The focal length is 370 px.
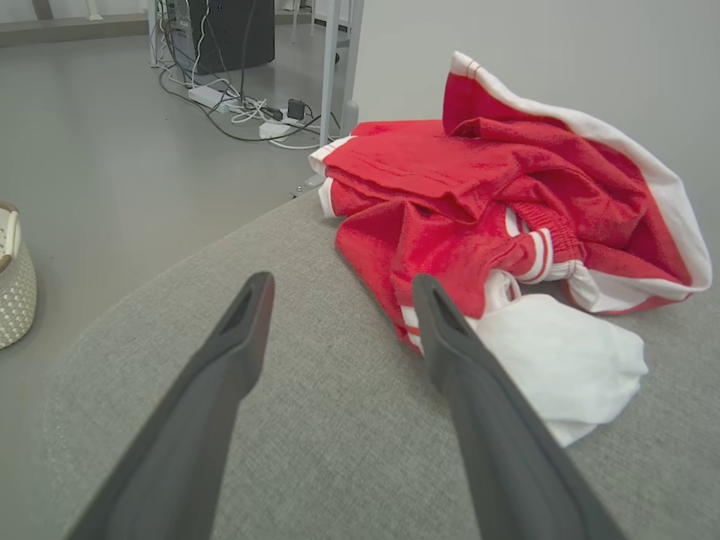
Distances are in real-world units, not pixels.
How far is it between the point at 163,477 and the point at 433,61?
2.666ft

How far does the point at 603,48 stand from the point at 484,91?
0.520 meters

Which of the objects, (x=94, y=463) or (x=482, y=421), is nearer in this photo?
(x=482, y=421)

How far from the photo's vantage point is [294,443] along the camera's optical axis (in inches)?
6.44

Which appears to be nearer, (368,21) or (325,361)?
(325,361)

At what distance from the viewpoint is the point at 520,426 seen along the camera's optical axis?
63 millimetres

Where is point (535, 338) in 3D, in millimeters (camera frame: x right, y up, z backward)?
(79, -31, -166)

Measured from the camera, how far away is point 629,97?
56.3 centimetres

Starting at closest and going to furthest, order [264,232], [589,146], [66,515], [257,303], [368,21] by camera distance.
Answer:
[257,303] → [66,515] → [589,146] → [264,232] → [368,21]

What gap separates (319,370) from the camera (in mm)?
188

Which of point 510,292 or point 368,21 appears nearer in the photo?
point 510,292

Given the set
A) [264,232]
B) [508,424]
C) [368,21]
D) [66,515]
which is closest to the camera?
[508,424]

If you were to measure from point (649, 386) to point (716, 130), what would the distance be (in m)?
0.567

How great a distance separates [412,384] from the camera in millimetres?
184

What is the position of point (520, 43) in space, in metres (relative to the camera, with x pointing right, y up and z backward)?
(0.276, 0.388, -0.612)

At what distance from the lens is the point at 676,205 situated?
0.637 ft

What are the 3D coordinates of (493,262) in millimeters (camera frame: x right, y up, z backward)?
(63, 4, -174)

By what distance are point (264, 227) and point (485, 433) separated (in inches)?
9.34

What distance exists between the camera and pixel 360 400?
17.8 cm

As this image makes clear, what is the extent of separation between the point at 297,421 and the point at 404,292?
0.078 m

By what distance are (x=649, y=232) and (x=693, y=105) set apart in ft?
1.670

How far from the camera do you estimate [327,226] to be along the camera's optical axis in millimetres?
277

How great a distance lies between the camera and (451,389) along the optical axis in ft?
0.255
